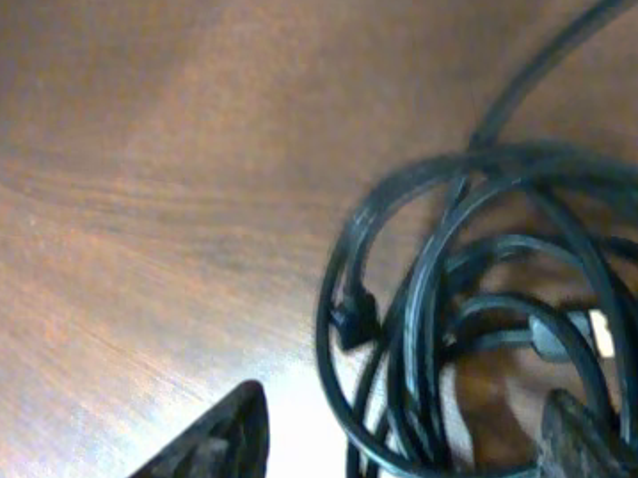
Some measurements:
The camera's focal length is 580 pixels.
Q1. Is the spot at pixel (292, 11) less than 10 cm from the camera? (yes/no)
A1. No.

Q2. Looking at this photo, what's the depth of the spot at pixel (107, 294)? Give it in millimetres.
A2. 359 mm.

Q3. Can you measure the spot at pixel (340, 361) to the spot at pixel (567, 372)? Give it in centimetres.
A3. 8.9 cm.

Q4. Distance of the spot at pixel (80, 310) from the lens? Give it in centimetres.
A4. 37.9 cm.

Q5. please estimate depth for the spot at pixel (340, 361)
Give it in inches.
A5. 8.8 in.

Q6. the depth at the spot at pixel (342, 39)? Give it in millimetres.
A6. 244 mm.

